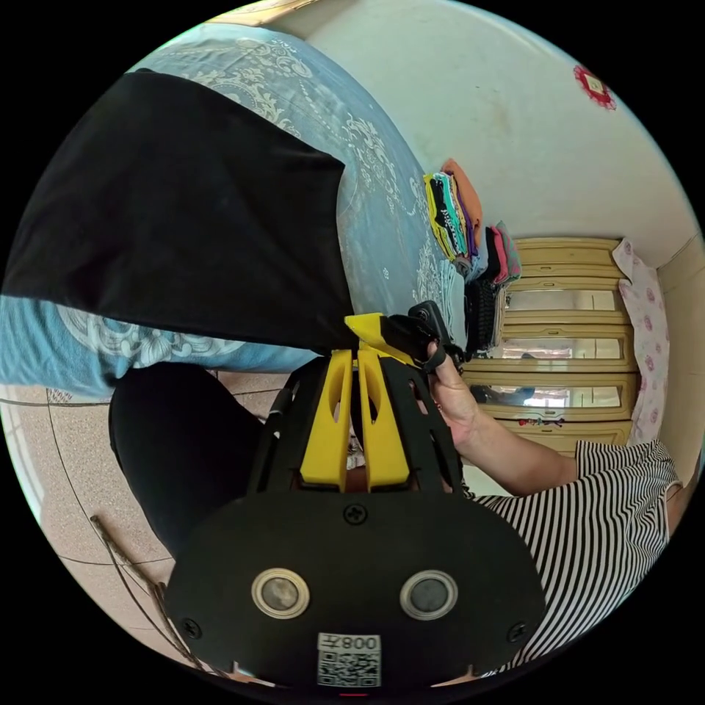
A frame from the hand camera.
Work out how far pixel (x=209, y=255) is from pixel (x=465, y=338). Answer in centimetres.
147.0

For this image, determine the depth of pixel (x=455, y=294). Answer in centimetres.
111.6

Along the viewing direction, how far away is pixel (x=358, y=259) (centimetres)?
43.1

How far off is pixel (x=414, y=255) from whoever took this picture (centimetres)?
71.9

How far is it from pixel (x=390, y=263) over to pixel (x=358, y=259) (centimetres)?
16.7

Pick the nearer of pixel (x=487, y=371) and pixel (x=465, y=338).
pixel (x=465, y=338)

